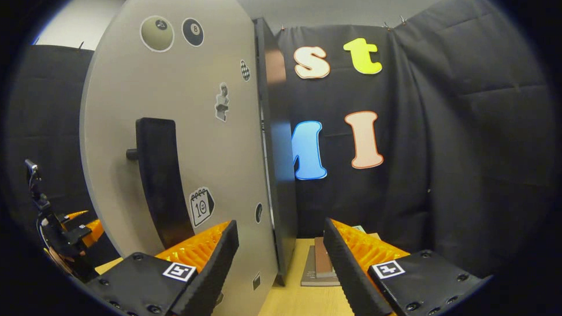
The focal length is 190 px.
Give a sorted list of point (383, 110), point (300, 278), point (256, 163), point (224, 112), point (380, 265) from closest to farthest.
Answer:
point (380, 265)
point (224, 112)
point (256, 163)
point (300, 278)
point (383, 110)

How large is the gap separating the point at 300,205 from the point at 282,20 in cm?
116.2

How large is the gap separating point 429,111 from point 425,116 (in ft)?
0.109

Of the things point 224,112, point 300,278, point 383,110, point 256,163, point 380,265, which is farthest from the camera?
point 383,110

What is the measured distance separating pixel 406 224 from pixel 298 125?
77.6cm

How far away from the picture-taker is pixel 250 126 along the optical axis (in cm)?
30.9

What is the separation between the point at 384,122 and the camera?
719 millimetres

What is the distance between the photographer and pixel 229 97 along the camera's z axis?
239 mm

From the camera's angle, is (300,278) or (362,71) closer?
(300,278)

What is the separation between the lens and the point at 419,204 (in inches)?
25.53

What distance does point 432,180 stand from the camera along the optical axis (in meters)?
0.578

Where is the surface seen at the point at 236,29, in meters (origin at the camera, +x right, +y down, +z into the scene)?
(-0.081, -0.263, 0.247)

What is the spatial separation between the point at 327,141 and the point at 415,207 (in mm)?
565

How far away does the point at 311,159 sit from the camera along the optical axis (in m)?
0.804

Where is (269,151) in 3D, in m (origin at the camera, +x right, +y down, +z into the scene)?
(-0.023, -0.015, 0.362)

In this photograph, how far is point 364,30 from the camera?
26.57 inches

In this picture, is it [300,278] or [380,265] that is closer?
[380,265]

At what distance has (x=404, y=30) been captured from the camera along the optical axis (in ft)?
1.744

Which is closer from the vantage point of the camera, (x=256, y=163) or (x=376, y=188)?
(x=256, y=163)

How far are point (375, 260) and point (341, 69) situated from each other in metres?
0.885

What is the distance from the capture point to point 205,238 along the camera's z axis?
4.22 inches

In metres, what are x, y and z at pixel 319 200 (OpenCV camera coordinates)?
(0.178, 0.226, 0.825)

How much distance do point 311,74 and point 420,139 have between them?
60.6 cm
